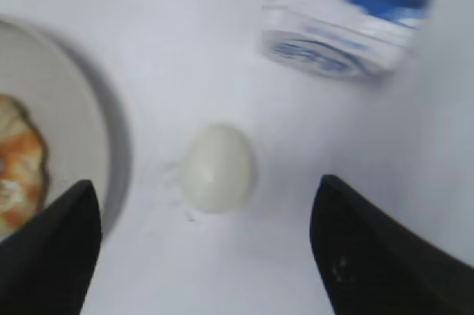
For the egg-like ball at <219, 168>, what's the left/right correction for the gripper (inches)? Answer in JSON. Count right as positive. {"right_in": 0.5}
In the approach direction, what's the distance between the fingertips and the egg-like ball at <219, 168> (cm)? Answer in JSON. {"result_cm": 16.5}
